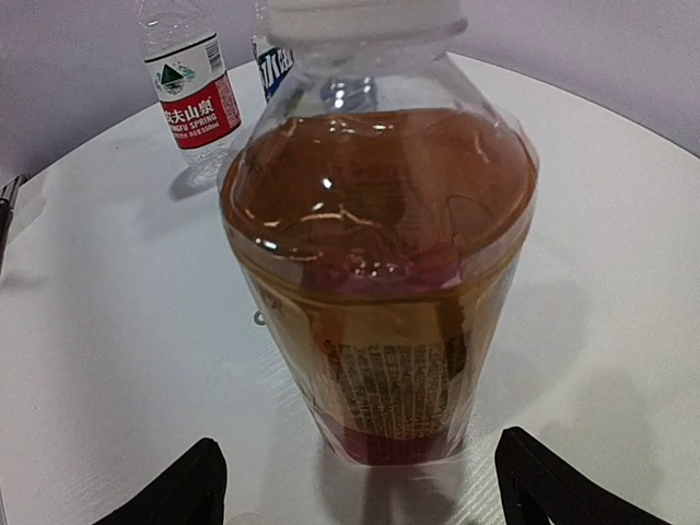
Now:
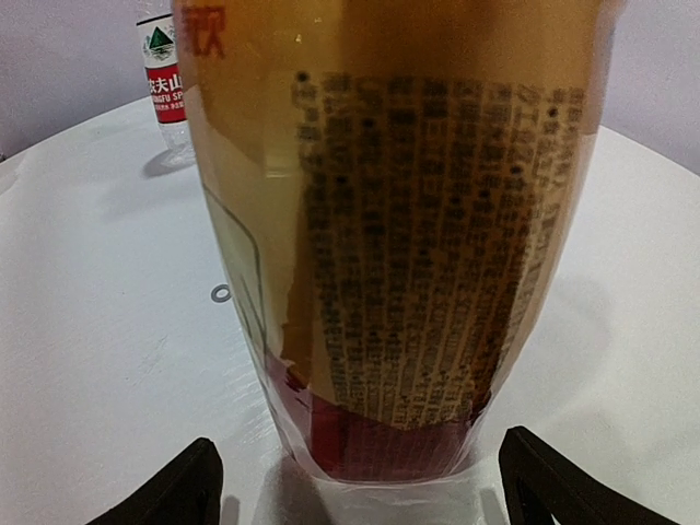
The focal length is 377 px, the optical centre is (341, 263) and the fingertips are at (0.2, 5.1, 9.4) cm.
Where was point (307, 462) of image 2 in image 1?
[343, 454]
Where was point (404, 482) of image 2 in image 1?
[411, 464]
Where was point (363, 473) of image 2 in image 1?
[382, 461]
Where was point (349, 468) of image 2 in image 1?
[372, 459]
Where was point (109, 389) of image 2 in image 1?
[181, 405]
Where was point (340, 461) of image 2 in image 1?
[365, 456]
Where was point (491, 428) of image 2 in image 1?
[481, 414]
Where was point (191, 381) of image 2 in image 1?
[249, 394]
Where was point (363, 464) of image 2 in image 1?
[381, 456]
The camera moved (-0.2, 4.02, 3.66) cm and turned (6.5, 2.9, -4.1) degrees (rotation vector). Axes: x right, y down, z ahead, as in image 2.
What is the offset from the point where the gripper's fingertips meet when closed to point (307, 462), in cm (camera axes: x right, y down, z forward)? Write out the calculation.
Same point in image 1: (343, 454)
Lens distortion: too large to triangulate
Depth by eye ≈ 11.3 cm
Right of the camera ≈ -1.1 cm
Down from the camera ≈ 6.6 cm
Offset = (right, down, depth) - fingertips = (-1.1, 6.6, 11.3) - (0.2, 5.1, 9.4) = (-1.3, 1.5, 1.9) cm
Would the fingertips close on that exact spot? no
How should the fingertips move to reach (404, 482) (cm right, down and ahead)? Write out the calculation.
Same point in image 1: (411, 464)
Lens distortion: too large to triangulate
Depth by eye ≈ 11.4 cm
Right of the camera ≈ 2.2 cm
Down from the camera ≈ 7.6 cm
Offset = (right, down, depth) - fingertips = (2.2, 7.6, 11.4) - (0.2, 5.1, 9.4) = (2.0, 2.5, 2.0) cm
Would the fingertips close on that exact spot? no
